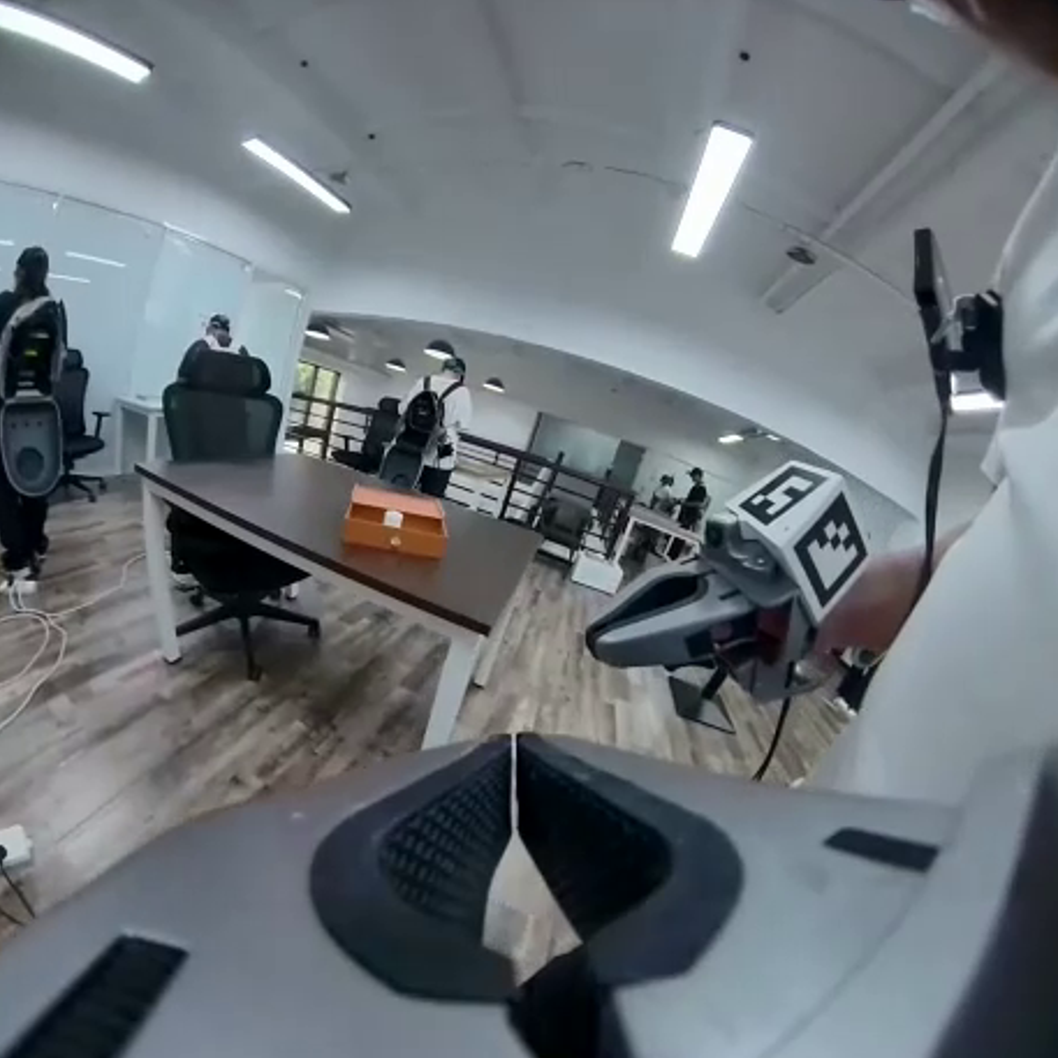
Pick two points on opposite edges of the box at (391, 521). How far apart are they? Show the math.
True size ≈ 26.4 cm
Endpoints: (348, 513), (446, 531)
Size in the image = √((446 - 348)² + (531 - 513)²) = 100 px
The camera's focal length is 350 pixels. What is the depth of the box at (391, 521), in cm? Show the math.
Distance = focal length × true size / size in the image = 350 × 26.4 / 100 = 92.4 cm
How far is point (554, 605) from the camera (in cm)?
280.7
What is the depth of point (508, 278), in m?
3.201
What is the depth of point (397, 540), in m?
0.796
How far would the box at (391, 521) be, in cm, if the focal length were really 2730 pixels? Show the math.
Distance = focal length × true size / size in the image = 2730 × 26.4 / 100 = 720.7 cm
